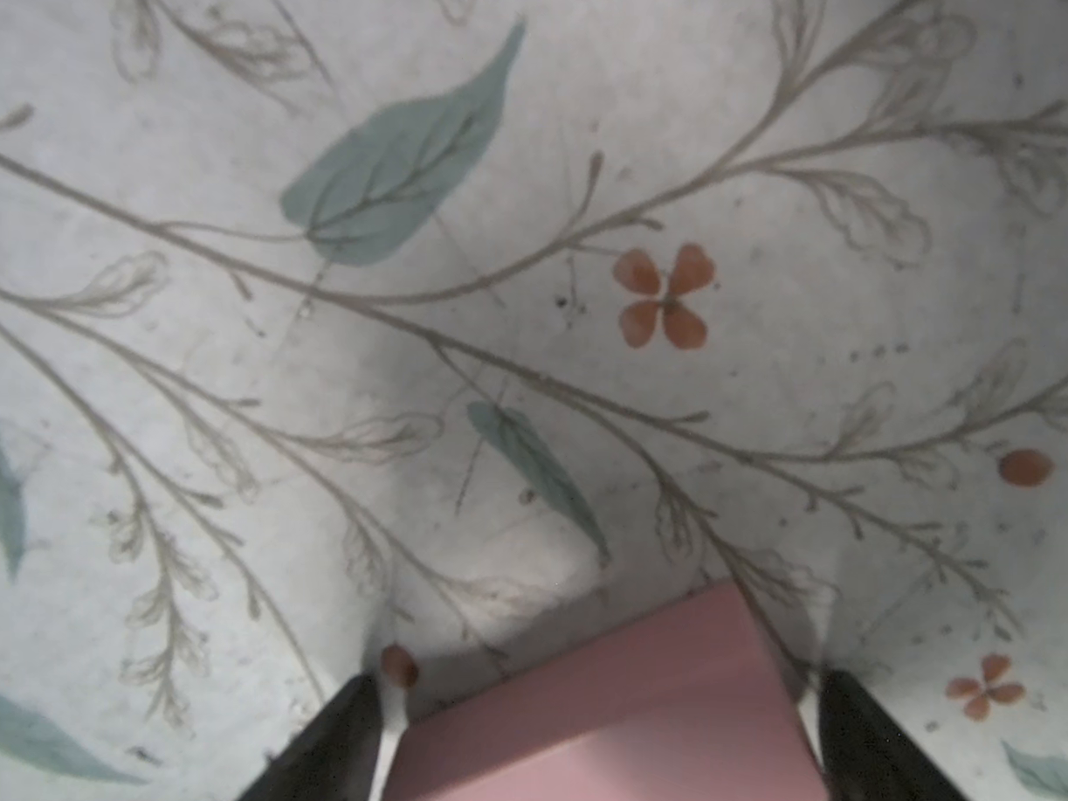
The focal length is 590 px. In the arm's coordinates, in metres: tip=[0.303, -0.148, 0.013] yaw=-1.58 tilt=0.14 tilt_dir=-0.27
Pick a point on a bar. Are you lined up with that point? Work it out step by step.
Bar: pixel (603, 755)
Where the gripper would land: (594, 714)
Error right in the image ≈ 0.001 m
Error up in the image ≈ 0.005 m (as if seen from straight overhead; perspective puts the point's pixel below the landing spot)
Image right, in the arm's axes = (cos(yaw), sin(yaw)) = (cos(-1.58), sin(-1.58)) = (-0.009, -1.000)
Image up, in the arm's axes = (-sin(yaw), cos(yaw)) = (1.000, -0.009)
Move = error right × image right + error up × image up = 0.001 × (-0.009, -1.000) + 0.005 × (1.000, -0.009) = (0.005, -0.001) m
New position = tip + move = (0.303, -0.148) + (0.005, -0.001) = (0.308, -0.149) m
Length of the move = √(0.005² + (-0.001)²) = 0.005 m
Lined up (within 0.02 m)? 0.005 < 0.02, so yes
